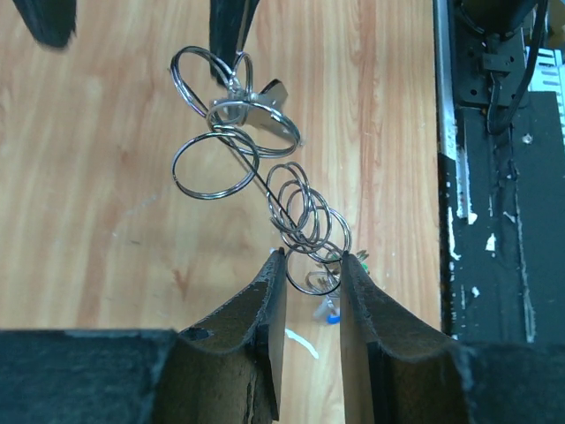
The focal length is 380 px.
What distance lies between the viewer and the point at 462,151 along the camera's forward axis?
329mm

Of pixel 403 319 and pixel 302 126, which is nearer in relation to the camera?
pixel 403 319

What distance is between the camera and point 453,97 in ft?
1.118

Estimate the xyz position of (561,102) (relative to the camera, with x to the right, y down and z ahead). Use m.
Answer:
(0.268, -0.106, 0.341)

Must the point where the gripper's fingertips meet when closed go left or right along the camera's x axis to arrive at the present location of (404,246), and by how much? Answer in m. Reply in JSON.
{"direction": "right", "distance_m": 0.088}

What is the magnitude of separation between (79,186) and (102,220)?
33 millimetres

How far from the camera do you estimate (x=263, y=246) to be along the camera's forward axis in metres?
0.303

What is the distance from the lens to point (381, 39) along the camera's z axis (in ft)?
1.154

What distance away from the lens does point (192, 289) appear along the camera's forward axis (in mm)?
294

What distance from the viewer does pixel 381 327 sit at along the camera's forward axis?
3.09 inches

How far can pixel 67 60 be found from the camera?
335 millimetres

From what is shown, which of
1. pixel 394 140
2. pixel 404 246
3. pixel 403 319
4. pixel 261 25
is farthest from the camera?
pixel 261 25

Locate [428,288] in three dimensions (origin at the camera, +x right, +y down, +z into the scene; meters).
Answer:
(0.118, 0.062, 0.299)

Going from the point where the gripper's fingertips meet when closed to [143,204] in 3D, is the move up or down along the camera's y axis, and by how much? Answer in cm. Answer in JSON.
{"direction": "up", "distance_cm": 2.5}

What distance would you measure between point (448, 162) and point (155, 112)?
0.835ft

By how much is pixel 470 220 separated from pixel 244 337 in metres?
0.294

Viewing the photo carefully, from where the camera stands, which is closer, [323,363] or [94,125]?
[323,363]

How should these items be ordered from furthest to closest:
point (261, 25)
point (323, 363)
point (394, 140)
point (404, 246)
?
point (261, 25) > point (394, 140) > point (404, 246) > point (323, 363)

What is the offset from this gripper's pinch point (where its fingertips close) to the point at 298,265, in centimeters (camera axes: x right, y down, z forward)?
(0.0, 2.3, 15.1)

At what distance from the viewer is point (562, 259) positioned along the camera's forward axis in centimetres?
30.4

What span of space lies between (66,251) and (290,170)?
7.07 inches

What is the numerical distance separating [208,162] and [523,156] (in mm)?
277

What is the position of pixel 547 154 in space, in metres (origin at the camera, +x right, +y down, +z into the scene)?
(0.242, -0.053, 0.326)

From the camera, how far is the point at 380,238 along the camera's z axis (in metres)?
0.307

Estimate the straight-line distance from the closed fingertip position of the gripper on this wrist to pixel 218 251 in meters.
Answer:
0.165

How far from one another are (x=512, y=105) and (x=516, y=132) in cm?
2.5

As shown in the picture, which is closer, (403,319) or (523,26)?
(403,319)
